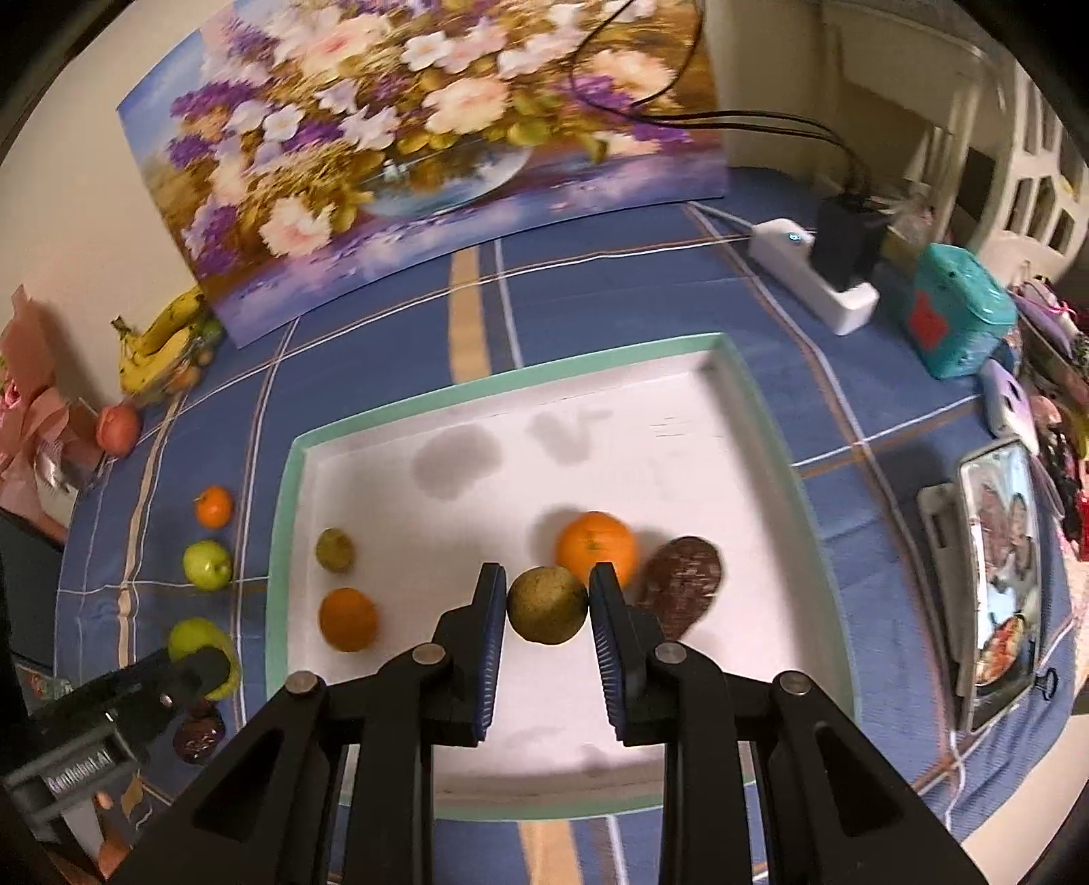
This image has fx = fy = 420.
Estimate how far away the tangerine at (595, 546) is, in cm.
19.0
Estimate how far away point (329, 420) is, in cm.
29.4
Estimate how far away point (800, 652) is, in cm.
16.3
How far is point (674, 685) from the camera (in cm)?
6.7
